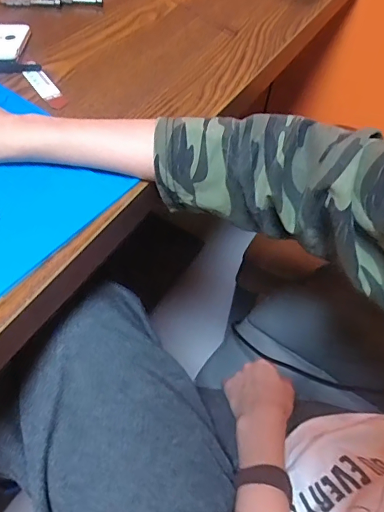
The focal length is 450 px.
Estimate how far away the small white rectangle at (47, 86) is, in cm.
48.9
